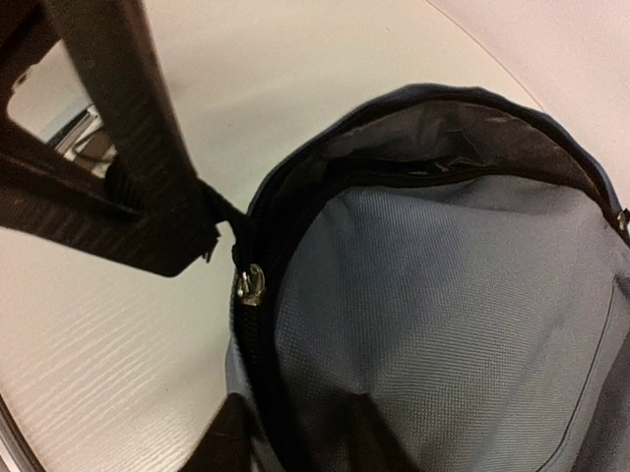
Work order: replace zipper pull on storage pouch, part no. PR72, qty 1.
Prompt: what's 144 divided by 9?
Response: 144 divided by 9 is 16.

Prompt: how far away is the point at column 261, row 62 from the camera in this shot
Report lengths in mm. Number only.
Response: 300

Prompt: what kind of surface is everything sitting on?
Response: It's a pale, off-white surface with a faint wood-grain texture.

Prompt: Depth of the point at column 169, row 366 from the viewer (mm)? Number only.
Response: 186

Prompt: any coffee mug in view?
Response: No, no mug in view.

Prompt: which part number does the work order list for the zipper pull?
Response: The work order lists part number PR72.

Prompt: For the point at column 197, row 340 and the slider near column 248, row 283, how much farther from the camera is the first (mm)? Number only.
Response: 104

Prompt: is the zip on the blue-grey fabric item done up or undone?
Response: It's undone, with the top gaping open.

